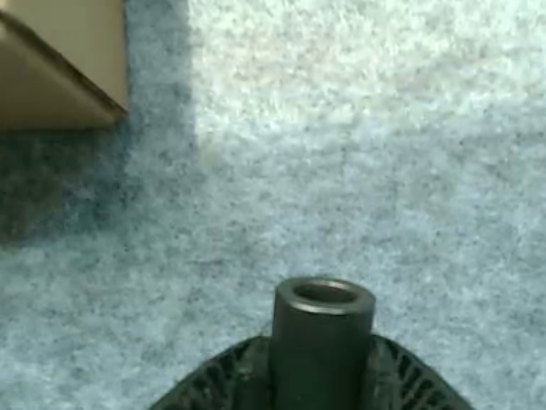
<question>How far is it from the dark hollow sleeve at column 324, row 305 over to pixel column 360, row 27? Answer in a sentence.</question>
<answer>distance from the dark hollow sleeve at column 324, row 305 to pixel column 360, row 27 is roughly 7.6 cm</answer>
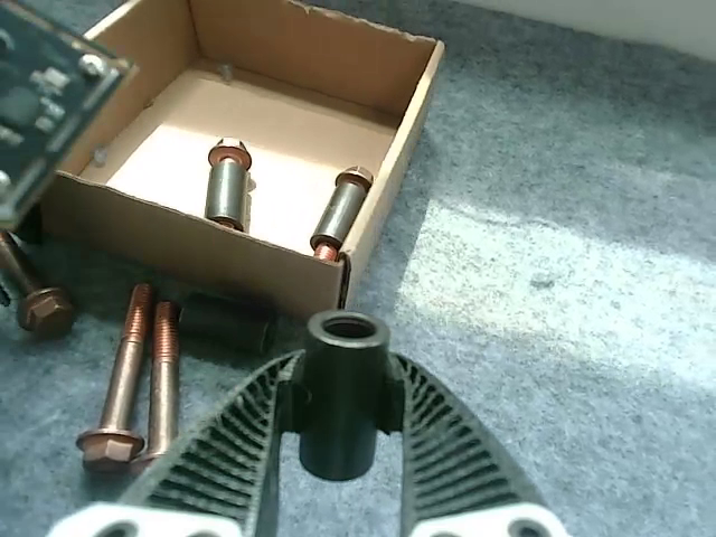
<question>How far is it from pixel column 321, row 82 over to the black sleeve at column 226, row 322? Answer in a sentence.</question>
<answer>distance from pixel column 321, row 82 to the black sleeve at column 226, row 322 is roughly 16.6 cm</answer>
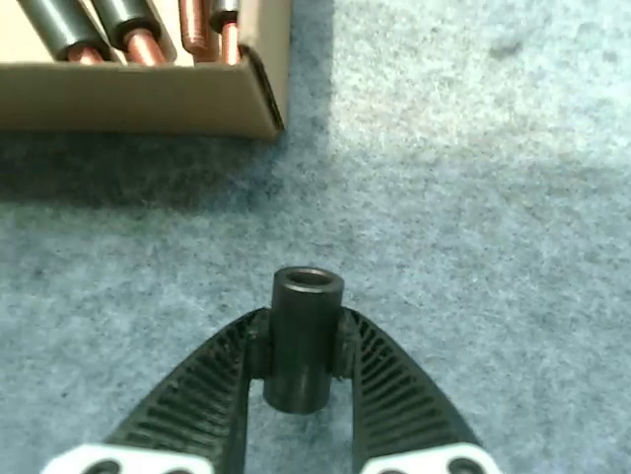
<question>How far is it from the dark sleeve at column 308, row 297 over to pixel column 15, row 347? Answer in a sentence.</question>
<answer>distance from the dark sleeve at column 308, row 297 to pixel column 15, row 347 is roughly 10.8 cm</answer>
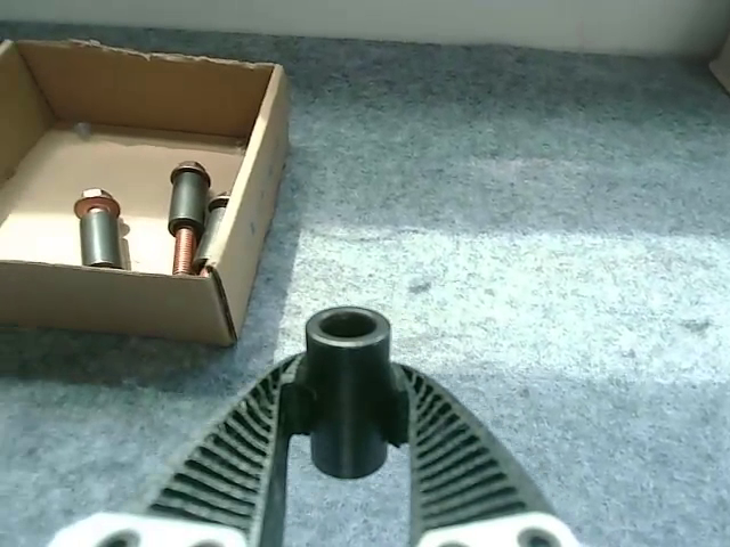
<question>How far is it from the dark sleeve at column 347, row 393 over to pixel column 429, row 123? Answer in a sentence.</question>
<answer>distance from the dark sleeve at column 347, row 393 to pixel column 429, row 123 is roughly 28.3 cm</answer>
